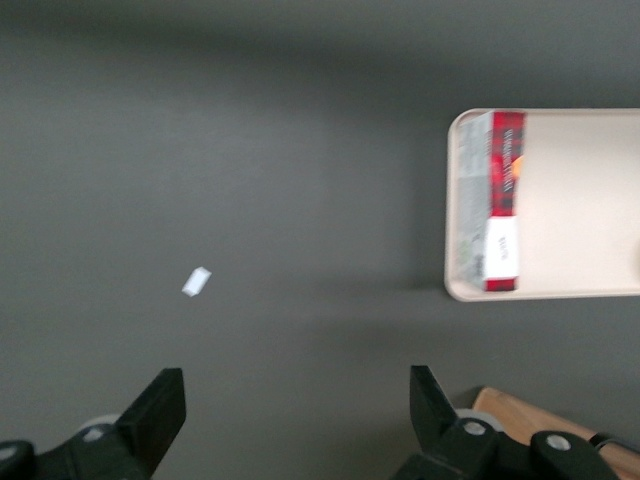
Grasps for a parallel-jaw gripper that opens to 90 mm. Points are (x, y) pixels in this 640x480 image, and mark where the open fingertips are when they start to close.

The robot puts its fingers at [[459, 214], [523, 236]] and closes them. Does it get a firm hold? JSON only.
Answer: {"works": true}

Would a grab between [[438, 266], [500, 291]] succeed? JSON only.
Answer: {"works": false, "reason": "off_balance"}

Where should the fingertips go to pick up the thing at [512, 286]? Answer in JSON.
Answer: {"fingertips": [[461, 197], [521, 219]]}

